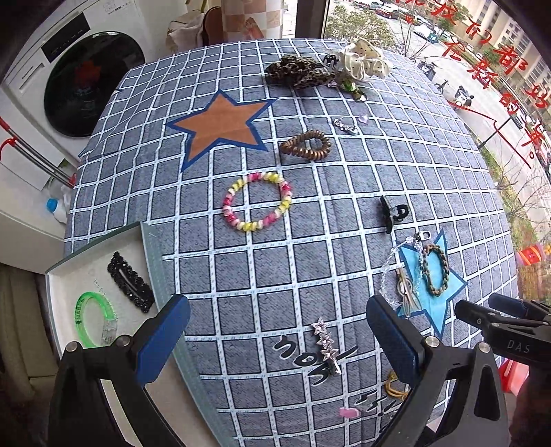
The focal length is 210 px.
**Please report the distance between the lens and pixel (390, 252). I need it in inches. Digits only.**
8.3

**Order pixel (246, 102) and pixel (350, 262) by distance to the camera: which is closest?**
pixel (350, 262)

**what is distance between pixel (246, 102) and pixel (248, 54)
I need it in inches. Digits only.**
7.3

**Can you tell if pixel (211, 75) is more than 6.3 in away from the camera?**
yes

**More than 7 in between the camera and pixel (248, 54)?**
yes

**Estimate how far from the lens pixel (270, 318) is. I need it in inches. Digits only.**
7.6

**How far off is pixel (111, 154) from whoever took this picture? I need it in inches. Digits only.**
9.5

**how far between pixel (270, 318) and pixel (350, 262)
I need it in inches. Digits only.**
3.8

